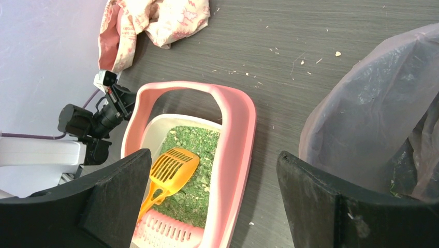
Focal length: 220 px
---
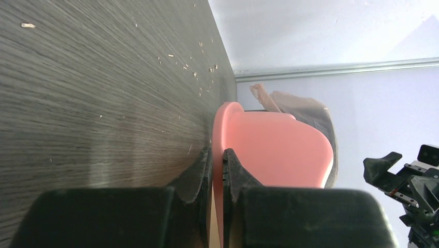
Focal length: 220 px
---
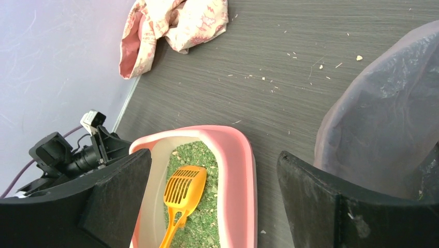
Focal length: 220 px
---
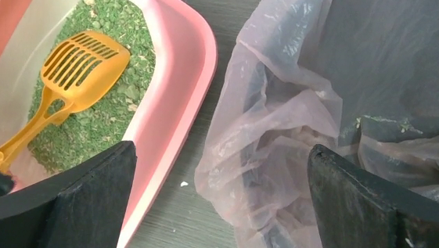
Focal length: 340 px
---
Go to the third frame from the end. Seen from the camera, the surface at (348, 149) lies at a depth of 92.7 cm.
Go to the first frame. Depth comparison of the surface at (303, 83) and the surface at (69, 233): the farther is the surface at (303, 83).
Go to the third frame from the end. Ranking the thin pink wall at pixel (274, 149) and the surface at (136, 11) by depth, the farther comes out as the surface at (136, 11).
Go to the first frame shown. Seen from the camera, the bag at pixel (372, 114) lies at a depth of 20.2 cm.
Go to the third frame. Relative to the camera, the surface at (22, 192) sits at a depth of 46.7 cm.
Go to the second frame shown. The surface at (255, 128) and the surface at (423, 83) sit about 111.1 cm from each other.
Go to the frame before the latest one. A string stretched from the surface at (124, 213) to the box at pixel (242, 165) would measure 29.7 cm.
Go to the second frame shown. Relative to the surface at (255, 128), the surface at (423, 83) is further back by 73.6 cm.
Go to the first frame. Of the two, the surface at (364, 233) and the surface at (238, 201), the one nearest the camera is the surface at (364, 233).
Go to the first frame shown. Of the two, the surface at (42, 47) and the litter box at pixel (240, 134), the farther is the surface at (42, 47).
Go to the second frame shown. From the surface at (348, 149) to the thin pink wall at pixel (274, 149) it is 91.3 cm.
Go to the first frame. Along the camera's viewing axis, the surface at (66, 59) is 68.9 cm out.
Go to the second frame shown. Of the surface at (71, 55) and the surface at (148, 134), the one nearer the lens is the surface at (71, 55).
